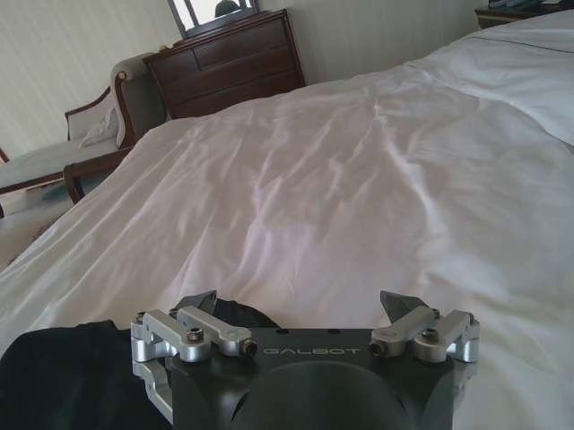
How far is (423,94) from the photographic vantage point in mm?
926

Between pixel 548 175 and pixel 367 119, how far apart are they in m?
0.485

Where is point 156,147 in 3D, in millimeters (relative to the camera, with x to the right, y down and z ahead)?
(-425, -242, 1178)

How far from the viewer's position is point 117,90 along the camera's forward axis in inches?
98.33

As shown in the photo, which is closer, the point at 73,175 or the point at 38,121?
the point at 73,175

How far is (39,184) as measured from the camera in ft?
9.614

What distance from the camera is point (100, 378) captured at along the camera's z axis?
1.277 feet

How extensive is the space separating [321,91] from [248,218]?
77.0cm

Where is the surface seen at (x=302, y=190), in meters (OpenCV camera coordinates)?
(0.036, -0.051, 0.630)

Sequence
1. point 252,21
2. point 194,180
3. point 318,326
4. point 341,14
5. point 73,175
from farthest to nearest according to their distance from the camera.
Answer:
point 341,14
point 252,21
point 73,175
point 194,180
point 318,326

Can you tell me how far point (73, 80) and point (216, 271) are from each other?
3.466 m

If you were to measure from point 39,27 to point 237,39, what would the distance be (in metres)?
1.795

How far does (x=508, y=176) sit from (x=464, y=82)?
49.1 centimetres

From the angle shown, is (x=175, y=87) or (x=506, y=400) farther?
(x=175, y=87)

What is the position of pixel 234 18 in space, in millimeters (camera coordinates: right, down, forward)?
(-388, -1628, 2811)

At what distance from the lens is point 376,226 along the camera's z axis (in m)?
0.488

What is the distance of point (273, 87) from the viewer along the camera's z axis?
105.86 inches

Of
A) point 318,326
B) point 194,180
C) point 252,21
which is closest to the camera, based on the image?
point 318,326

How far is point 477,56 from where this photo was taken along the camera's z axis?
0.879 meters

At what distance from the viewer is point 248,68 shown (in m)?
2.632

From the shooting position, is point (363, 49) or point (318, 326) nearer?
point (318, 326)

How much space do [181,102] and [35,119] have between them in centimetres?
167.8

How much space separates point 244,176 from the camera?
76.2 centimetres
